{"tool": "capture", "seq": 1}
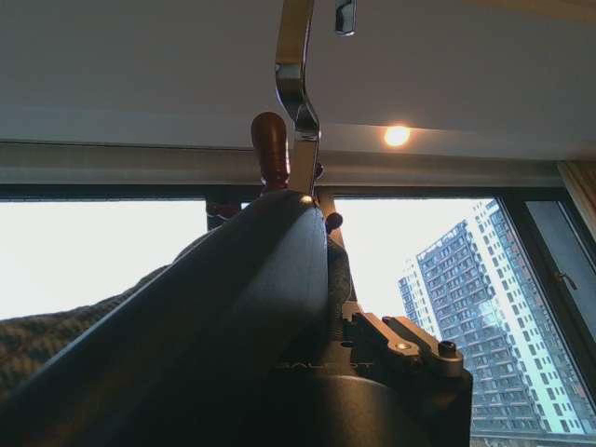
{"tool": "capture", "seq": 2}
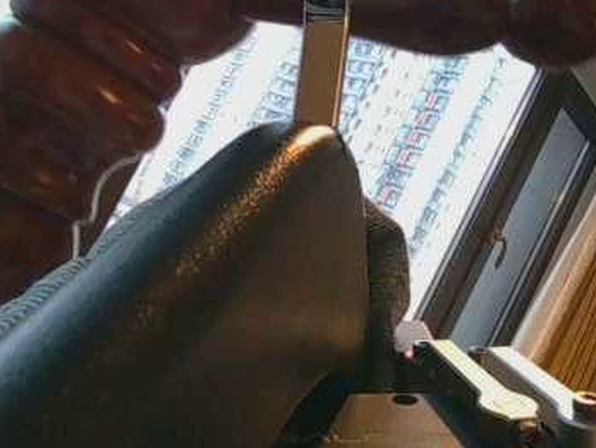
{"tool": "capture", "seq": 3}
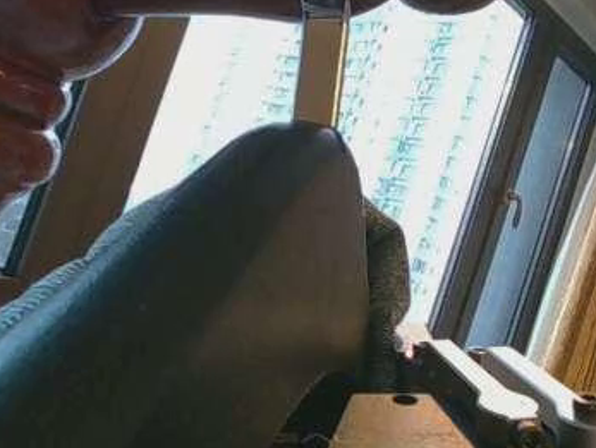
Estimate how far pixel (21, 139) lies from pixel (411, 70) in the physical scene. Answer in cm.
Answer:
182
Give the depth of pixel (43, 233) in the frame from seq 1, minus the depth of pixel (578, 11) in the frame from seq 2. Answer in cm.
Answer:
111
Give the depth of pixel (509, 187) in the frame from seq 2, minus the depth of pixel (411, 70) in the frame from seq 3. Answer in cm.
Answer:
31
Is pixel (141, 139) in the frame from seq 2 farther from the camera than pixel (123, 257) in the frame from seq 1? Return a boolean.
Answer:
false
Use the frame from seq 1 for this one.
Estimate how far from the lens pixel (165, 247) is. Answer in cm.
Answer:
138
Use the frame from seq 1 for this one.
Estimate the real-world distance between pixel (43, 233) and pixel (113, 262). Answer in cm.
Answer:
26
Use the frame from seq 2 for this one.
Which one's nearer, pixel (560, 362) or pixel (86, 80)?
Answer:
pixel (86, 80)
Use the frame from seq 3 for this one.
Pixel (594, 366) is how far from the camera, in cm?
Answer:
216
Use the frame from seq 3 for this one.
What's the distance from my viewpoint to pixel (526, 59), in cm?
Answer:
212
